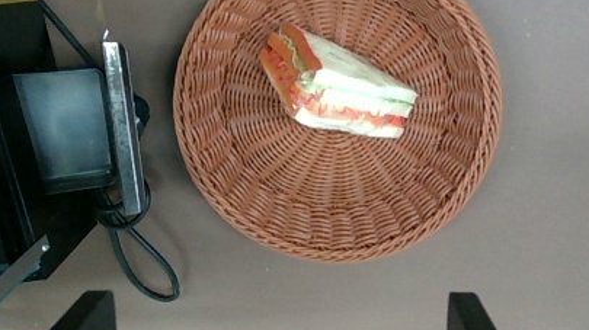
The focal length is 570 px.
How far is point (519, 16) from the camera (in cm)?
53.7
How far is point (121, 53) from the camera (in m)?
0.471
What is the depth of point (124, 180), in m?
0.487
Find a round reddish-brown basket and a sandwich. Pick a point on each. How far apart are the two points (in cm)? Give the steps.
Round reddish-brown basket: pixel (338, 201), depth ≈ 57.1 cm
Sandwich: pixel (338, 87), depth ≈ 42.8 cm
Difference across the image ≈ 10.7 cm
Depth difference = 57.1 - 42.8 = 14.3 cm
Distance = √(difference across the image² + depth difference²) = √(10.7² + 14.3²) = 17.9 cm
